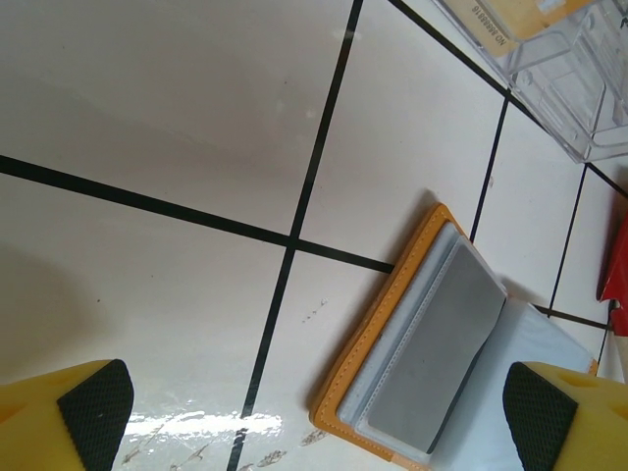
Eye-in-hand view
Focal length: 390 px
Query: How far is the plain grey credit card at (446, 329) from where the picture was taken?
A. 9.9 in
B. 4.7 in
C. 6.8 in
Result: C. 6.8 in
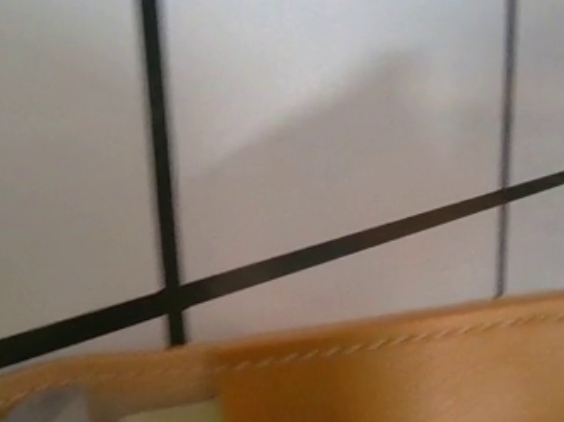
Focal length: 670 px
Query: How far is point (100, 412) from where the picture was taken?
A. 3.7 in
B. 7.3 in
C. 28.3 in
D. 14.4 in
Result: A. 3.7 in
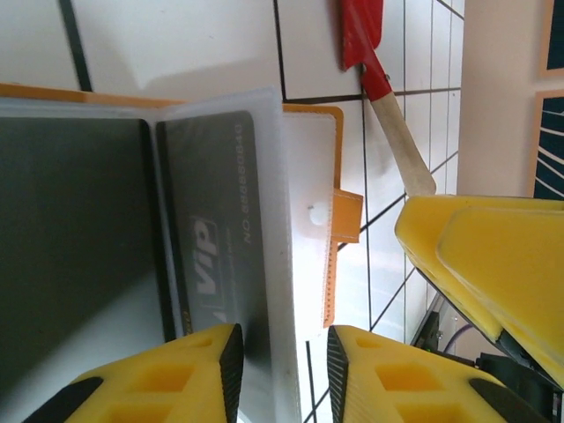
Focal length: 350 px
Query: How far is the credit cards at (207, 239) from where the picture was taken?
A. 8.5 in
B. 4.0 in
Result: B. 4.0 in
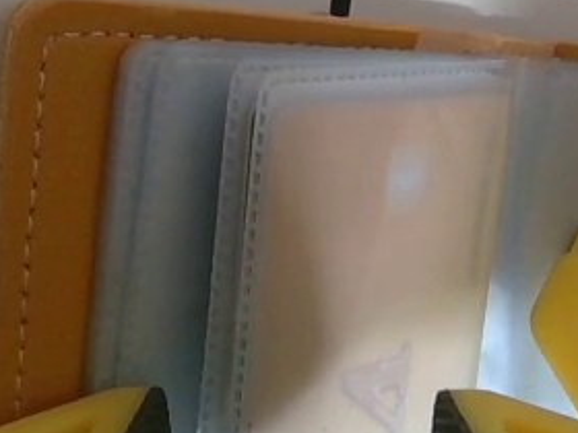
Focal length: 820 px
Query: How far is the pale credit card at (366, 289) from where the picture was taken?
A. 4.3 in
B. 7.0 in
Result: A. 4.3 in
